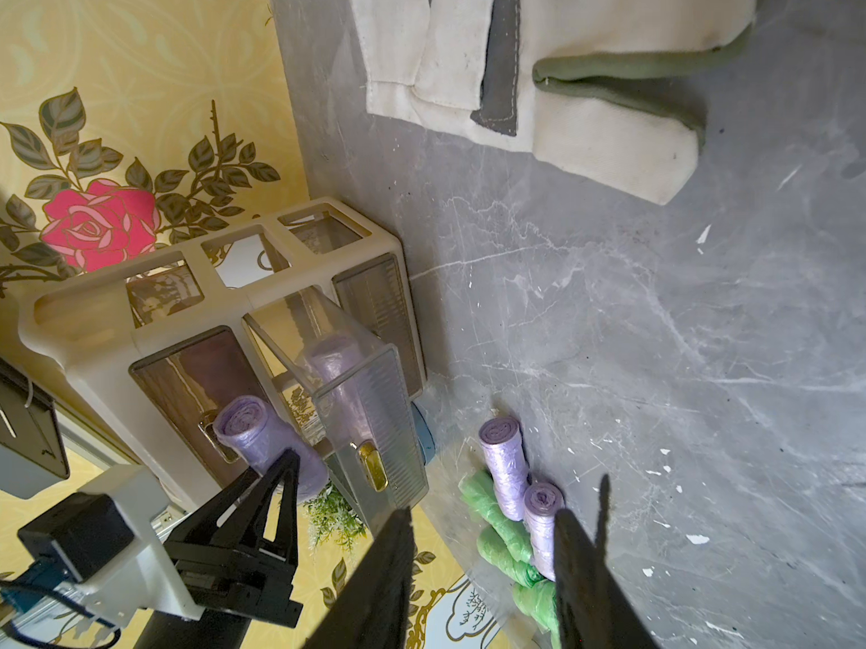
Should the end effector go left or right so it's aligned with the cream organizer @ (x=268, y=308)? left
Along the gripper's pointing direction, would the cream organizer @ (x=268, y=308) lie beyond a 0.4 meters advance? no
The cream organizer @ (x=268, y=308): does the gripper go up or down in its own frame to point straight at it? down
